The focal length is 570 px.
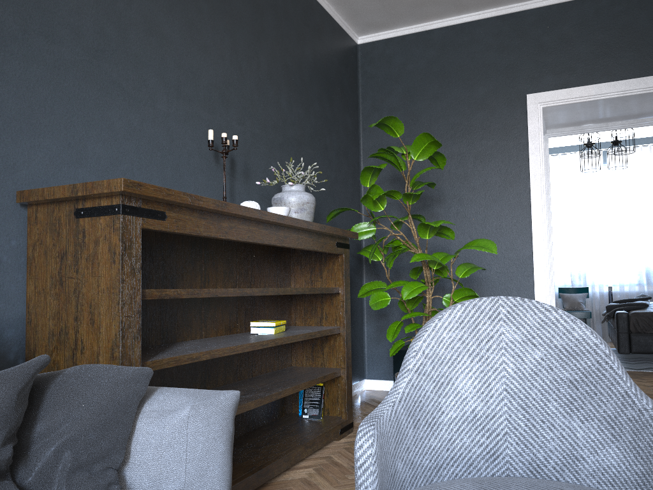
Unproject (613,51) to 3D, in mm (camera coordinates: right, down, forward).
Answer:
(2072, -1457, 4079)

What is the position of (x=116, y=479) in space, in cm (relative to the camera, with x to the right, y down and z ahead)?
(-43, 46, 116)

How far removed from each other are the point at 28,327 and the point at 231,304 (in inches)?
45.6

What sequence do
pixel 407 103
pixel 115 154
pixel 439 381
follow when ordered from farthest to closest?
pixel 407 103 → pixel 115 154 → pixel 439 381

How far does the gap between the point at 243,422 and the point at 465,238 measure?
7.75 ft

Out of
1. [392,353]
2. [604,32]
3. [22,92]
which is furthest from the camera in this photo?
[604,32]

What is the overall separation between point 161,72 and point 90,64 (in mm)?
416

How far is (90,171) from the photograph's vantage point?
214 centimetres

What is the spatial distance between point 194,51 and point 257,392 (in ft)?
5.45

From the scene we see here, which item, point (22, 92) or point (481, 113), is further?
point (481, 113)

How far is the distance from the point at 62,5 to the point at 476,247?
224cm

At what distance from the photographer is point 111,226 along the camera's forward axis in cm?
171

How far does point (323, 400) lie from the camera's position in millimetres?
3358

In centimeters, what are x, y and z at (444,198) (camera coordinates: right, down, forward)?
(95, -45, 453)

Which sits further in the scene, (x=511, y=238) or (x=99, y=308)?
(x=511, y=238)

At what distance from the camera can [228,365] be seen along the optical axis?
112 inches

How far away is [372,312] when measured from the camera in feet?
15.5

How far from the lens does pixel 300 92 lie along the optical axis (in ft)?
12.6

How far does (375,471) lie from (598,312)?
26.4 feet

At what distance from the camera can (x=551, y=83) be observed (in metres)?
4.24

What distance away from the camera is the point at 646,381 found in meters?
4.84

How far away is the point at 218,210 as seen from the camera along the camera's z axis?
2075 millimetres
